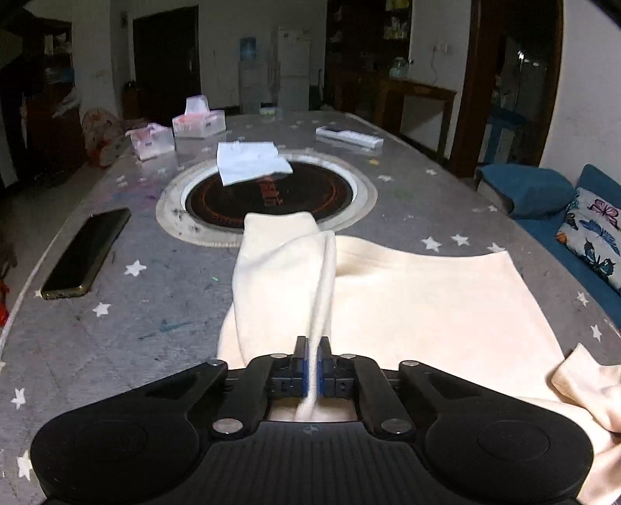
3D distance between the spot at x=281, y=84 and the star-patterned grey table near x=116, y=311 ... 445 centimeters
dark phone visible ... yes
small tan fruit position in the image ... no small tan fruit in this image
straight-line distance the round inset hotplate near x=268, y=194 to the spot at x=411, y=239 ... 20 centimeters
